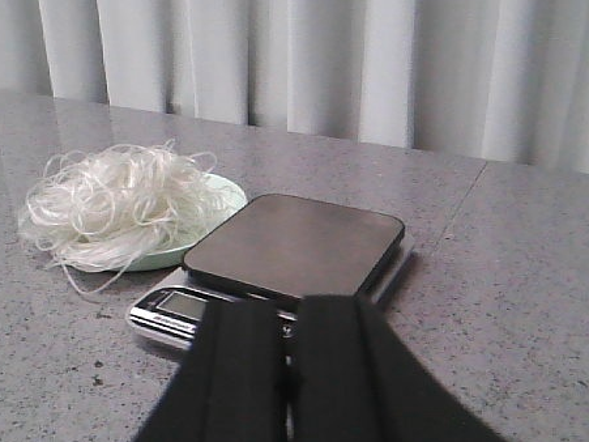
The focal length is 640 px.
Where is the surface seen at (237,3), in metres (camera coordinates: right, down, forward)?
(-0.075, -0.283, 0.817)

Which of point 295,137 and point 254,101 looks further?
point 254,101

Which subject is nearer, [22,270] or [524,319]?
[524,319]

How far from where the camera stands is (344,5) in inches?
30.77

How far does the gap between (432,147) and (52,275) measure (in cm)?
47.5

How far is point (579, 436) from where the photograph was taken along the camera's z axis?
0.372 meters

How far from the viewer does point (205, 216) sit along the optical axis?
55.1 centimetres

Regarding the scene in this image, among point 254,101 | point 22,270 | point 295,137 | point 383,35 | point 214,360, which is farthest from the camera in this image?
point 254,101

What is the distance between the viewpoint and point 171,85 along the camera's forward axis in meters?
0.937

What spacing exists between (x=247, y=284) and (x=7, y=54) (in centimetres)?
81.8

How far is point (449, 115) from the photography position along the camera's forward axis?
0.776m

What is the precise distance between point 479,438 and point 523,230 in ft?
1.798

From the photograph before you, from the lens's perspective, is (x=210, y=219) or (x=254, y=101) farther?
(x=254, y=101)

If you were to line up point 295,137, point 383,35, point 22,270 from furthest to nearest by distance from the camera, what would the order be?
point 295,137 > point 383,35 > point 22,270

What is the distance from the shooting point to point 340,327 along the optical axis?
0.102m

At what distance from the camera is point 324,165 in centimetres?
73.7

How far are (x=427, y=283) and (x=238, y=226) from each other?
0.508 feet

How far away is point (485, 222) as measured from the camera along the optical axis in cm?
60.3

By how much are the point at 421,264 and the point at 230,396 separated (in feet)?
1.526

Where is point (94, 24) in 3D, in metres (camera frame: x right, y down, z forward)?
(-0.308, -0.303, 0.967)

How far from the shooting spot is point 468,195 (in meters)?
0.660

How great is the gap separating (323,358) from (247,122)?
819 mm

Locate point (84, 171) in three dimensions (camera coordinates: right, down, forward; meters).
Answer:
(-0.179, -0.042, 0.540)
